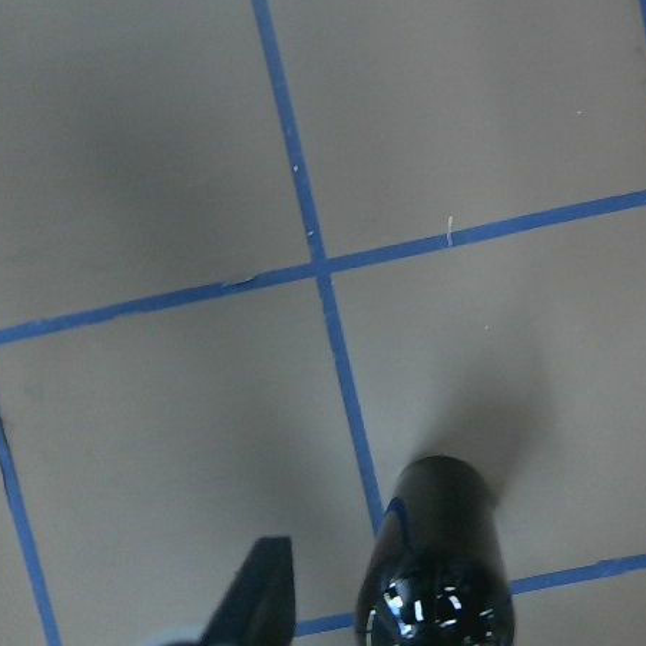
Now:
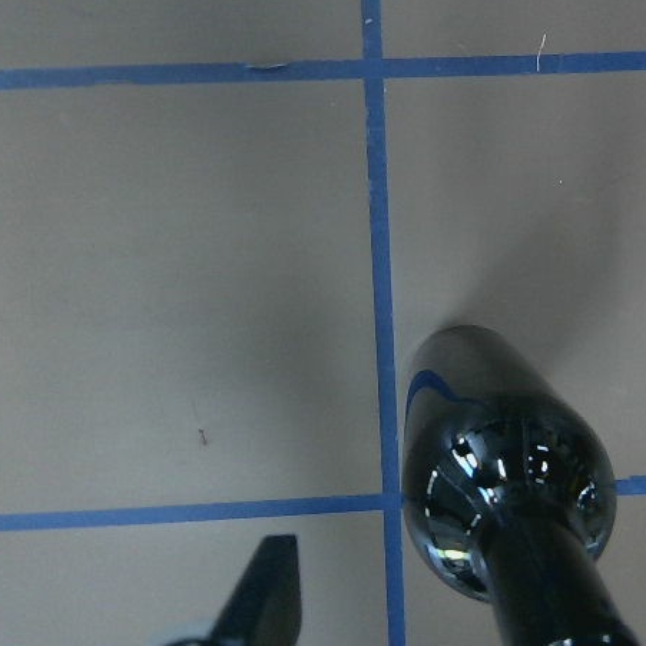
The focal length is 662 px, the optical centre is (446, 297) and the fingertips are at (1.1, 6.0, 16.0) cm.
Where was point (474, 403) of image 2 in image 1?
[408, 550]
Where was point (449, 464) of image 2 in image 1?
[382, 605]
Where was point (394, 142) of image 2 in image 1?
[347, 320]
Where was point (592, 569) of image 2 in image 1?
out of view
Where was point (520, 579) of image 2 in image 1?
out of view
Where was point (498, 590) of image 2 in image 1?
out of view
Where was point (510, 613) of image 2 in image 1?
out of view
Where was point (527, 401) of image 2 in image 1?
[440, 550]
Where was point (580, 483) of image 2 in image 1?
[479, 610]
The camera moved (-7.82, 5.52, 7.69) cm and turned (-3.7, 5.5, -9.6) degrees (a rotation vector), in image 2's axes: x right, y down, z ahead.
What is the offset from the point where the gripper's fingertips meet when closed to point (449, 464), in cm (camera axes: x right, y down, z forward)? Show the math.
In image 1: (382, 605)
Lens distortion: small
Corrected for the turn = (382, 605) rotated by (3.7, -5.5, 9.6) degrees = (273, 539)
Parallax in x = 273 - 449 = -176 px
Pixels from centre = 273 - 446 = -173 px
Depth = (focal length × move right - pixels from centre × move ahead) / parallax = (662 × (-7.82) - (-173) × 7.69) / (-176) = (-5176.84 - (-1330.37)) / (-176) = -3846.47 / (-176) = 21.9 cm
Right of the camera = (x - centre x) × depth / focal length = (449 - 446) × 21.9 / 662 = 0.1 cm
Down from the camera = (y - centre y) × depth / focal length = (464 - 297) × 21.9 / 662 = 5.5 cm
Offset = (right, down, depth) - fingertips = (0.1, 5.5, 21.9) - (1.1, 6.0, 16.0) = (-1.0, -0.5, 5.9) cm
Would the fingertips close on that exact spot? no
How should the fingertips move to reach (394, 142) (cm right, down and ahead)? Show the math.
In image 1: (347, 320)
Lens distortion: small
Corrected for the turn = (347, 320) rotated by (3.7, -5.5, 9.6) degrees = (282, 255)
Parallax in y = 255 - 142 = 113 px
Pixels from centre = 255 - 297 = -42 px
Depth = (focal length × move down - pixels from centre × move ahead) / parallax = (662 × 5.52 - (-42) × 7.69) / 113 = (3654.24 - (-322.98)) / 113 = 3977.22 / 113 = 35.2 cm
Right of the camera = (x - centre x) × depth / focal length = (394 - 446) × 35.2 / 662 = -2.8 cm
Down from the camera = (y - centre y) × depth / focal length = (142 - 297) × 35.2 / 662 = -8.2 cm
Offset = (right, down, depth) - fingertips = (-2.8, -8.2, 35.2) - (1.1, 6.0, 16.0) = (-3.9, -14.2, 19.2) cm
Would the fingertips close on that exact spot? no
